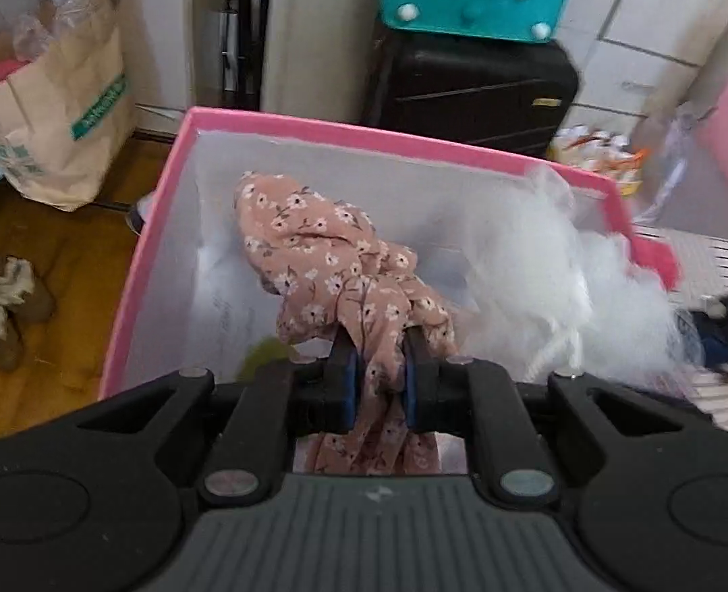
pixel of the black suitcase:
(467, 94)
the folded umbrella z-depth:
Can't see any folded umbrella
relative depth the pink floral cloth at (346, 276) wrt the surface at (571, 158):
-96.6 cm
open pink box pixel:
(137, 289)
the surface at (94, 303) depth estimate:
93.6 cm
